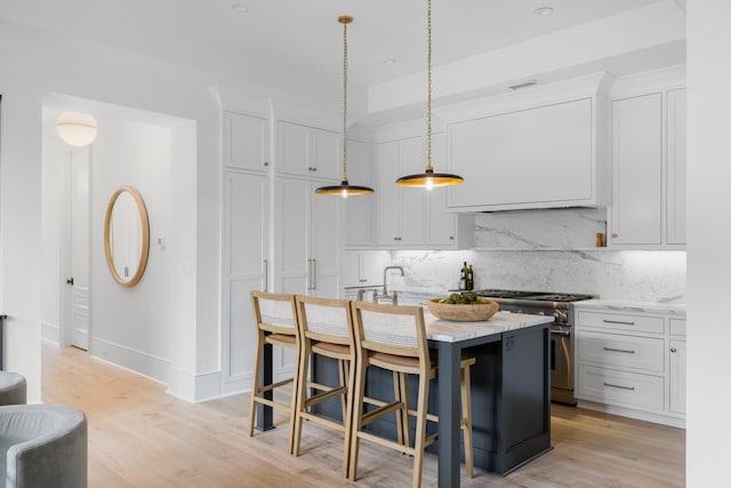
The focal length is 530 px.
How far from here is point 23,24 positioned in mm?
3422

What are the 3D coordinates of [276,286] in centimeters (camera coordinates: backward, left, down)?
(-483, 80, 38)

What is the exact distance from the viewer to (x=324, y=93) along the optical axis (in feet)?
16.7

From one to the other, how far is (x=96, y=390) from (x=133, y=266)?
1301 mm

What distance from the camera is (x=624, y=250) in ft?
14.2

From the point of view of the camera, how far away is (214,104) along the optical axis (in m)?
4.45

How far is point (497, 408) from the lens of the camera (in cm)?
293

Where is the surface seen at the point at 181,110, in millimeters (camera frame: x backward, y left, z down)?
(-4242, 1473, -1067)

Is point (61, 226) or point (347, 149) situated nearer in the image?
point (347, 149)

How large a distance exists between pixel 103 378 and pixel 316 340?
9.64 feet

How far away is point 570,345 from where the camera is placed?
13.8 feet

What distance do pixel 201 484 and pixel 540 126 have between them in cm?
370

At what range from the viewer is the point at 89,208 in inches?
243

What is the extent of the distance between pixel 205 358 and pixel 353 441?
1938 millimetres

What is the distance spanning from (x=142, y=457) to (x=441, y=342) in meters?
1.96

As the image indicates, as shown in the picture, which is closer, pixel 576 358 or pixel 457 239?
pixel 576 358

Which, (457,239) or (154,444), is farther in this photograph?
(457,239)

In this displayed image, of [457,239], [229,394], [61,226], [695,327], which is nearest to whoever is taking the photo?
[695,327]

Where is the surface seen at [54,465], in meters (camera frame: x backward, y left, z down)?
(-1.71, 1.00, 0.71)

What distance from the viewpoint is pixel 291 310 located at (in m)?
3.28

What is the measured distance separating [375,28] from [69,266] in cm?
506

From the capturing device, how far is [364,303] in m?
2.81

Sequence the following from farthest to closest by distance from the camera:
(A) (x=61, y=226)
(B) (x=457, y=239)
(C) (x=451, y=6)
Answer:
(A) (x=61, y=226)
(B) (x=457, y=239)
(C) (x=451, y=6)
